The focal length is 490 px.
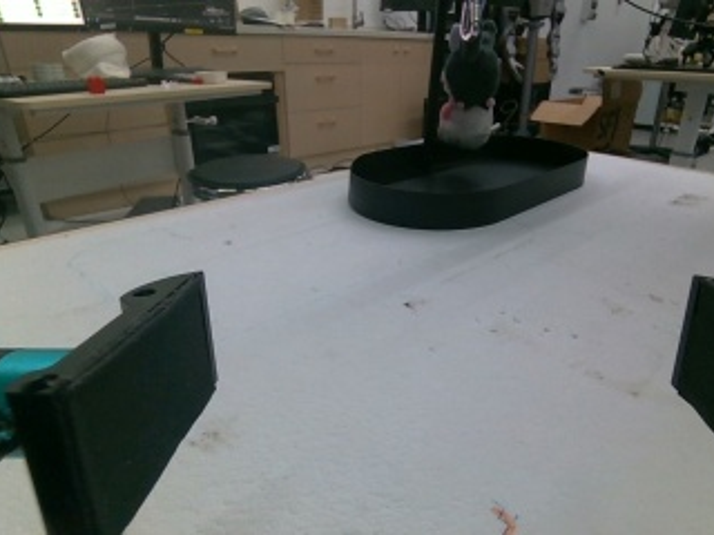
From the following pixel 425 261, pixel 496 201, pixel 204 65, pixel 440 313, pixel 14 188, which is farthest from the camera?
pixel 204 65

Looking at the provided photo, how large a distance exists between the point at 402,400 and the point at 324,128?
288.1 centimetres

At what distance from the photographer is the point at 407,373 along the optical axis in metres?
0.217

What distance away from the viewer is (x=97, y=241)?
367 mm

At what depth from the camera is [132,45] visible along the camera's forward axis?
1921 mm

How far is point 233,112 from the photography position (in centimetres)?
262.2

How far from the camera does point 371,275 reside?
0.309 metres

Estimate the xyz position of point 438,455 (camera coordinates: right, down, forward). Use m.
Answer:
(0.030, 0.068, 0.173)

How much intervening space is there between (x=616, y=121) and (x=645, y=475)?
2.519 meters

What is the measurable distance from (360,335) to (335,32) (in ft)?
9.359

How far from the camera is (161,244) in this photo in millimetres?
360

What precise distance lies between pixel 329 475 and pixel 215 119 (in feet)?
7.758

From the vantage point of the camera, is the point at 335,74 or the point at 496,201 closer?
the point at 496,201

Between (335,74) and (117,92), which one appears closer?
(117,92)

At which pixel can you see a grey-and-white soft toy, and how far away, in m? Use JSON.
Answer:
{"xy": [465, 94], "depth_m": 0.478}

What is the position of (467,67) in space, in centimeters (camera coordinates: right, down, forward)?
(10.9, -19.5, 46.5)

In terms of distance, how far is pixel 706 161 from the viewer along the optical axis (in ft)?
7.053

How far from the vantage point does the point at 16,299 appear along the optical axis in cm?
28.8
